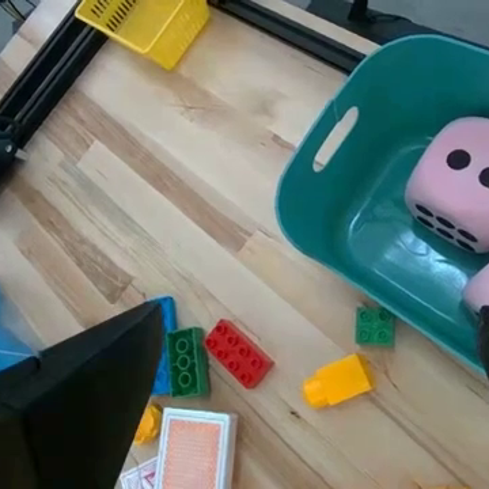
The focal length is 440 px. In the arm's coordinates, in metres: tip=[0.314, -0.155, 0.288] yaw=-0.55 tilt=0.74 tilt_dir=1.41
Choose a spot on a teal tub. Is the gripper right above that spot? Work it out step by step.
Teal tub: pixel (321, 204)
Spot straight below the gripper: (410, 370)
Gap right in the picture ≈ -0.059 m
Gap up in the picture ≈ 0.136 m
Picture right, in the arm's axes = (cos(yaw), sin(yaw)) = (cos(-0.55), sin(-0.55)) = (0.853, -0.523)
Picture up, in the arm's axes = (-sin(yaw), cos(yaw)) = (0.523, 0.853)
Move = gap right × picture right + gap up × picture up = -0.059 × (0.853, -0.523) + 0.136 × (0.523, 0.853) = (0.021, 0.147) m
Goal = tip + move = (0.314, -0.155) + (0.021, 0.147) = (0.335, -0.008) m
Length of the move = √(0.021² + 0.147²) = 0.148 m
Lined up (within 0.02 m)? 0.148 ≥ 0.02, so no
